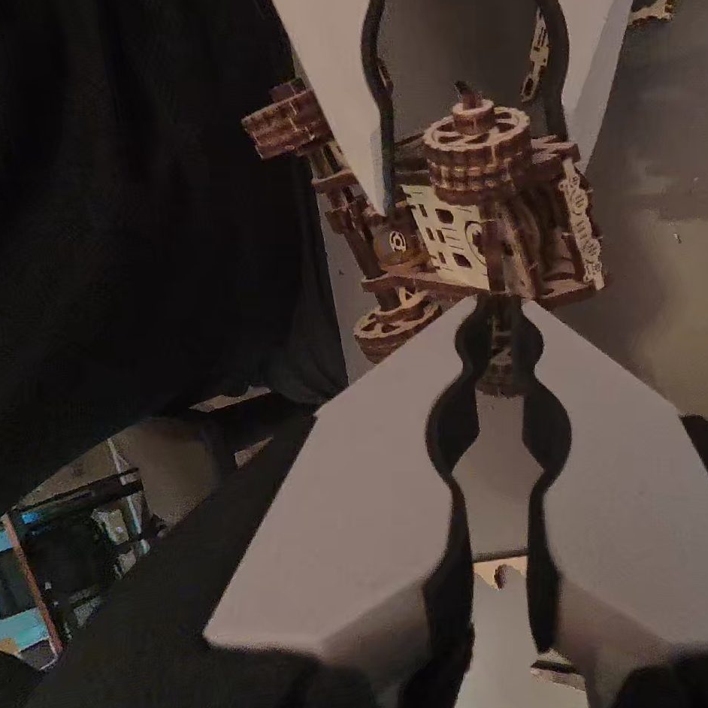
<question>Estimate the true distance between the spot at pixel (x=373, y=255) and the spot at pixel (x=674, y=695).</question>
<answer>14.1 cm</answer>
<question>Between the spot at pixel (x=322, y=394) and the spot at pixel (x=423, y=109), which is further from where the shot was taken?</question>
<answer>The spot at pixel (x=322, y=394)</answer>
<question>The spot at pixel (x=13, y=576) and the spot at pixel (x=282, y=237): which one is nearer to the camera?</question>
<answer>The spot at pixel (x=282, y=237)</answer>
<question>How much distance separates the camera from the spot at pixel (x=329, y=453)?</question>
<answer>9.1 cm</answer>
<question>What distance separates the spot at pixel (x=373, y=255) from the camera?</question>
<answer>17.6 cm</answer>
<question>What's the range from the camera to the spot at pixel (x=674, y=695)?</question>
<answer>5.2 cm</answer>
